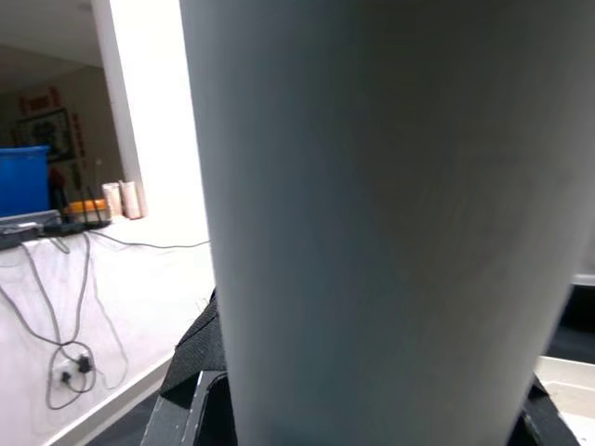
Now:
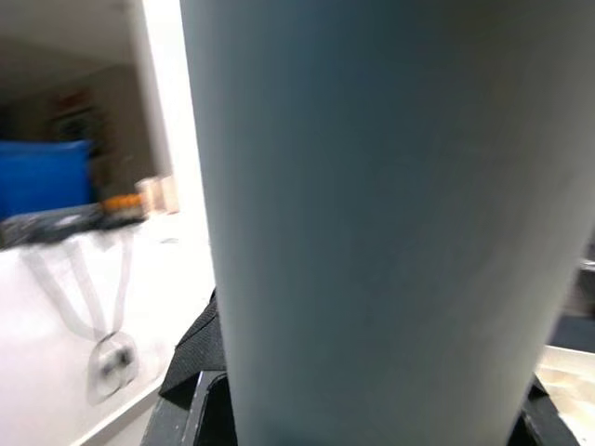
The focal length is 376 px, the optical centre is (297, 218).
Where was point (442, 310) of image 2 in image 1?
out of view
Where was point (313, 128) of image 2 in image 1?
out of view
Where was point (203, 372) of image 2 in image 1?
on the gripper
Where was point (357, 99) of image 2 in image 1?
out of view
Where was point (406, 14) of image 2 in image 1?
out of view
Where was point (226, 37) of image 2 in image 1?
out of view
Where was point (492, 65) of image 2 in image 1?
out of view
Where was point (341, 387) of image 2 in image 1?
out of view
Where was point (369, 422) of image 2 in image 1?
out of view
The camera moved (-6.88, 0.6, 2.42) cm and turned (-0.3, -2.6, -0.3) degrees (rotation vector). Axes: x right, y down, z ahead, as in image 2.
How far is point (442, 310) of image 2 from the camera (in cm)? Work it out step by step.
Match in image 1: out of view, so can't triangulate
Estimated depth ≈ 4.9 cm
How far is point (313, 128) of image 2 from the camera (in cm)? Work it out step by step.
Match in image 1: out of view, so can't triangulate
Estimated depth ≈ 4.3 cm
